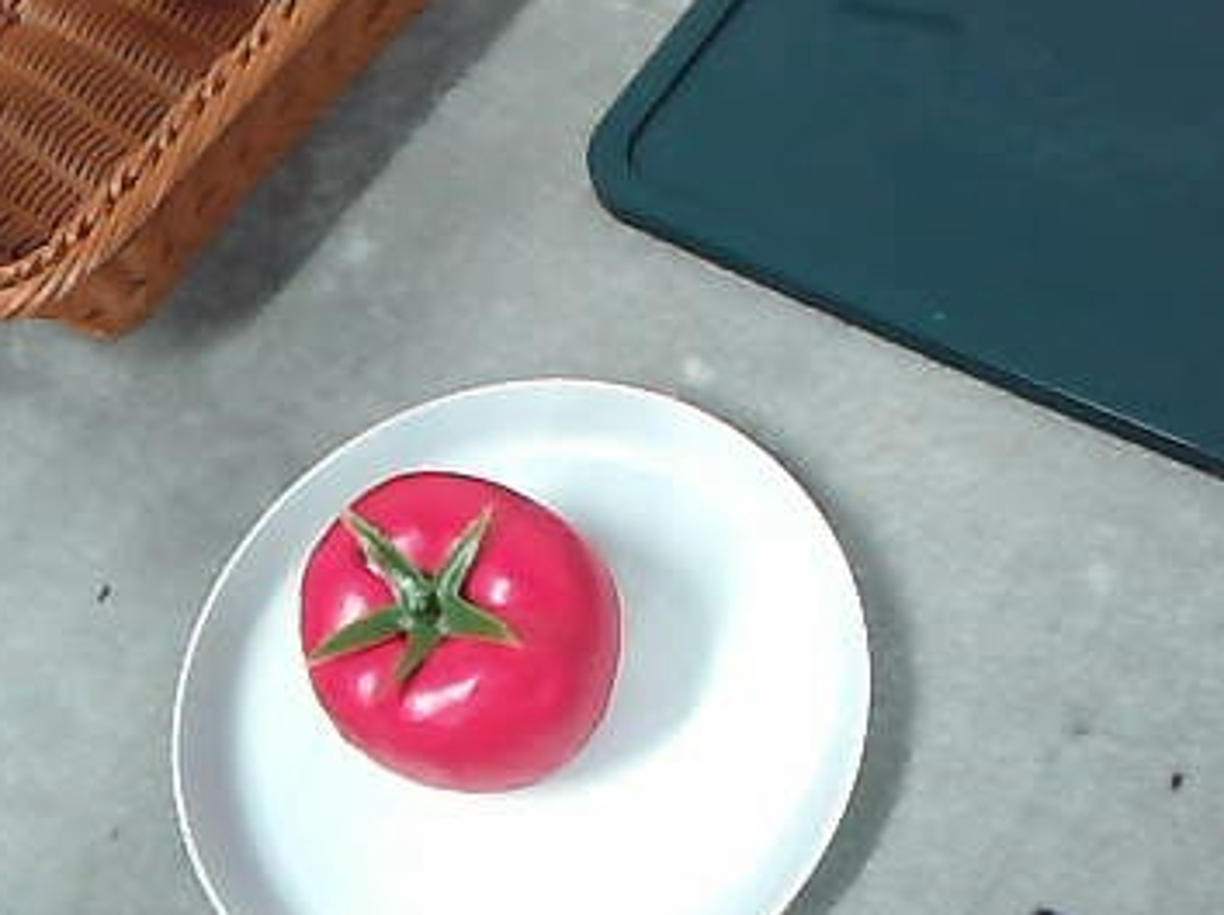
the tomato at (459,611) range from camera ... 14.4 inches.
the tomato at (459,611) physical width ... 3.3 inches.
